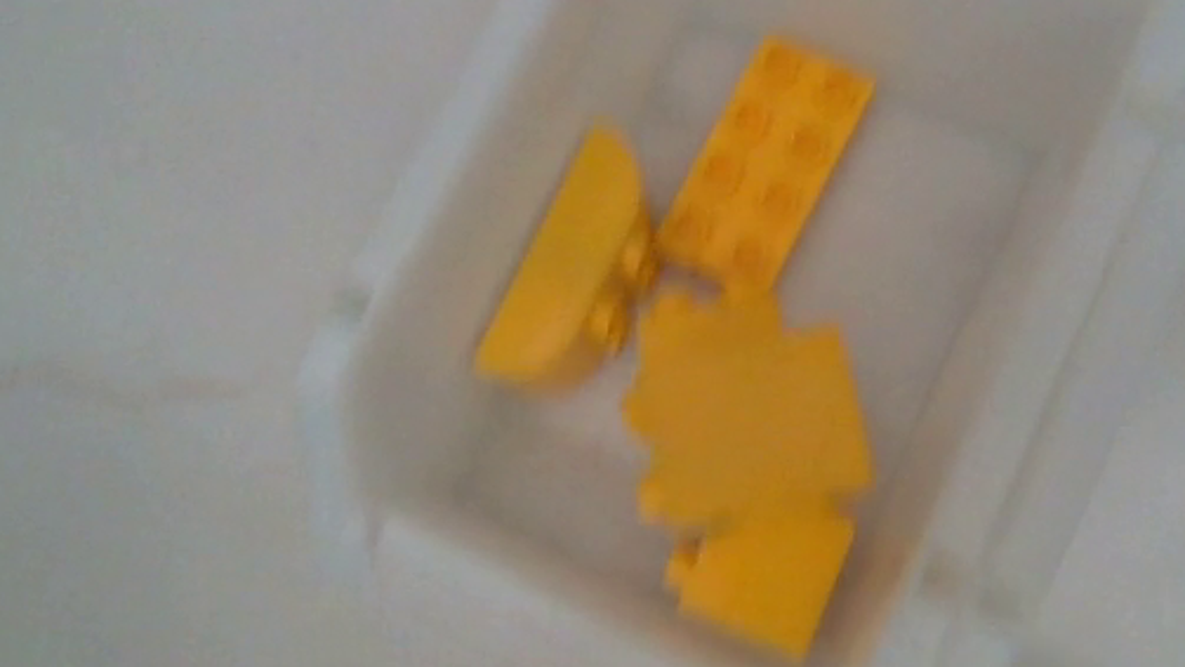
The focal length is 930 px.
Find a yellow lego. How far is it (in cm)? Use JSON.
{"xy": [759, 177], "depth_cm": 23.0}
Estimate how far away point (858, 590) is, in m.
0.177
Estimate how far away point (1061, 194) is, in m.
0.168
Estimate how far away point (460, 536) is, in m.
0.196
